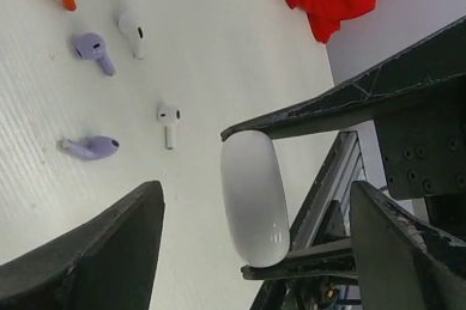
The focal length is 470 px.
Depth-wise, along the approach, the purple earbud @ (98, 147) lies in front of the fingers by 8.2 cm.
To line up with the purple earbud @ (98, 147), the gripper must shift left.
